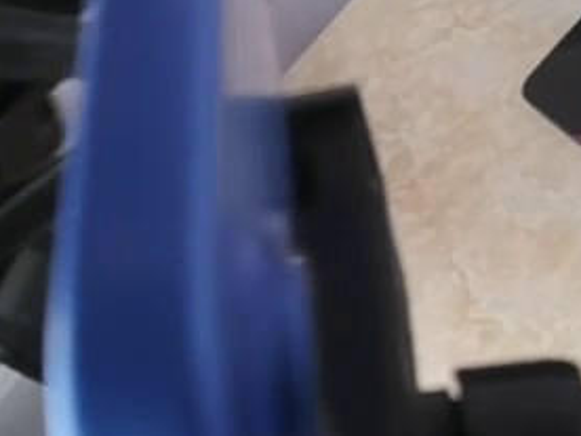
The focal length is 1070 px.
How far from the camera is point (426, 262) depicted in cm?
54.5

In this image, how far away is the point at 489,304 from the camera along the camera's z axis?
0.498 metres

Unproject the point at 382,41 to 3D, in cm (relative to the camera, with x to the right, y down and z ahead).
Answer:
(5.9, -11.5, 69.0)

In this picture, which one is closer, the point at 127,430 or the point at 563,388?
the point at 127,430

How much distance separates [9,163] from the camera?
0.247 m

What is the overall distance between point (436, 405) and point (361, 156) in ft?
0.100

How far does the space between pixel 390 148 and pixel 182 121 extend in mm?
570

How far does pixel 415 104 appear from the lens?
625 mm

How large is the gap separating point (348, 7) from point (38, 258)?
302mm

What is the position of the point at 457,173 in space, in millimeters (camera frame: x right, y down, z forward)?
(89, -24, 565)

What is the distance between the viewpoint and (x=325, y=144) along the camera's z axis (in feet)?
0.400

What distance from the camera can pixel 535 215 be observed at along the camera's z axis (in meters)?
0.505

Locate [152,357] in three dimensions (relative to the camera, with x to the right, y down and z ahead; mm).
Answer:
(-6, 6, 47)

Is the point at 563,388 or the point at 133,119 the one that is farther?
the point at 563,388

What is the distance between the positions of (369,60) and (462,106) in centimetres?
11.3

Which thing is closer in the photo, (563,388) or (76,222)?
(76,222)

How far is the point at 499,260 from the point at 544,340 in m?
0.058

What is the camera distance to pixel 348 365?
102mm

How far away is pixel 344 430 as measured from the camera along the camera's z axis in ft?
0.321

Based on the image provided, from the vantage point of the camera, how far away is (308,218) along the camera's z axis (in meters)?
0.115
